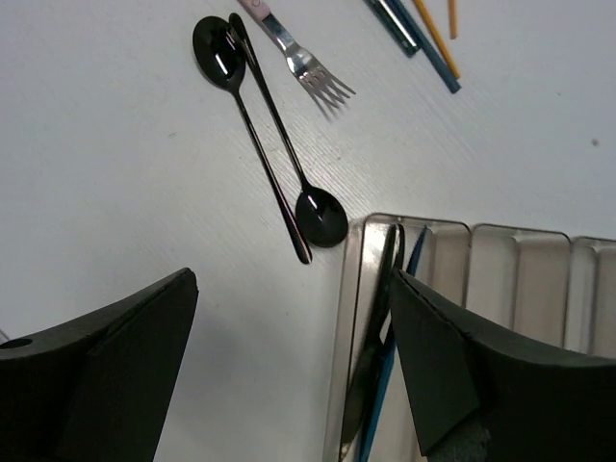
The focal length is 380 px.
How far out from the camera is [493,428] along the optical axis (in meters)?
0.070

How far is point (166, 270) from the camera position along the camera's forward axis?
1.000 ft

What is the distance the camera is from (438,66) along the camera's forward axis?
32.6 cm

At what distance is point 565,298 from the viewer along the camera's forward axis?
0.336 metres

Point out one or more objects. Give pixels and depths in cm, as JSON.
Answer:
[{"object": "dark knife", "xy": [364, 374], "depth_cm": 31.6}, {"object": "blue knife", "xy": [385, 385], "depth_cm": 31.7}, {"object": "black spoon", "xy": [218, 47], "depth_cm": 29.4}]

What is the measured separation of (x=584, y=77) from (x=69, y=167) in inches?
17.88

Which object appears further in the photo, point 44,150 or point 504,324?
point 504,324

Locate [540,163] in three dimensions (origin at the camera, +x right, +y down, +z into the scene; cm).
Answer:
(20.9, -6.6, 33.6)

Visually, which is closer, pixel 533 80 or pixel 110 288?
pixel 110 288

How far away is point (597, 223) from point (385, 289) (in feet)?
0.682

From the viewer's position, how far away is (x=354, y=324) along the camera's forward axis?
0.318m

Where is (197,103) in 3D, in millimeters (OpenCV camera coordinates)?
(-91, -110, 309)

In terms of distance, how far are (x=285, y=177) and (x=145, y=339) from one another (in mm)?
226

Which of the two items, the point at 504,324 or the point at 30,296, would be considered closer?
the point at 30,296

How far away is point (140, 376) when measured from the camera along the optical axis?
0.334 ft

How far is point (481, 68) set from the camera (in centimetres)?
33.1

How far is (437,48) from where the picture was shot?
1.079 feet

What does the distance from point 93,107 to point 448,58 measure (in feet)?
0.987
